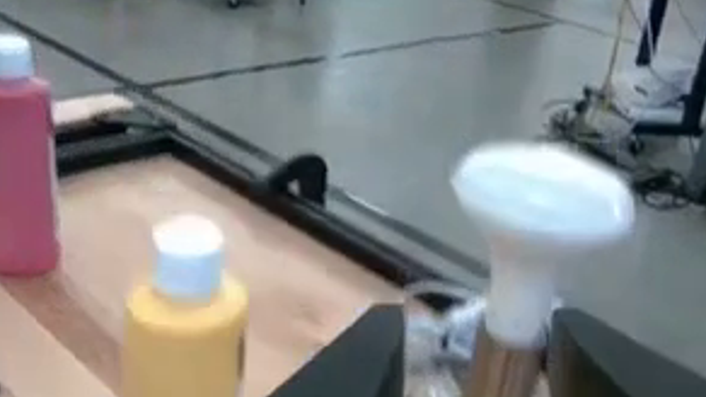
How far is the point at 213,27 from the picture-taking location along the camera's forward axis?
14.271 feet

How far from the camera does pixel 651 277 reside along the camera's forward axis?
2401mm

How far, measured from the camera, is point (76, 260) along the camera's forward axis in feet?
1.946

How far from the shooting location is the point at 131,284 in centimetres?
57.4

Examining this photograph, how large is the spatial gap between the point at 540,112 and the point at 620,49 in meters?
0.532

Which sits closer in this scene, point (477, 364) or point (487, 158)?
point (487, 158)

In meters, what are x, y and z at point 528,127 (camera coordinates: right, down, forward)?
(0.802, -0.325, 3.546)

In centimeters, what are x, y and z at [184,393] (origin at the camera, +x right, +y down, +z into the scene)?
(-6.7, 7.8, 32.0)

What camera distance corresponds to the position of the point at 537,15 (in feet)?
18.290

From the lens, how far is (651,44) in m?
3.538

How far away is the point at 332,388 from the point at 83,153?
0.699 meters

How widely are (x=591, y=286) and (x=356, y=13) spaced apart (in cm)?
315.9

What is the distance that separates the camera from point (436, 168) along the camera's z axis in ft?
9.794

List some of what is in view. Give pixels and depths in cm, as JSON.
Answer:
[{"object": "yellow bottle", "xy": [189, 359], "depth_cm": 31.3}]

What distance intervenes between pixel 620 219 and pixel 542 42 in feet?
15.970

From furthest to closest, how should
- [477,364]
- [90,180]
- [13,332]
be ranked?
[90,180]
[13,332]
[477,364]

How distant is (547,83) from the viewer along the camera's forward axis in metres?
4.184

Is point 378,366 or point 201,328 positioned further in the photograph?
point 201,328
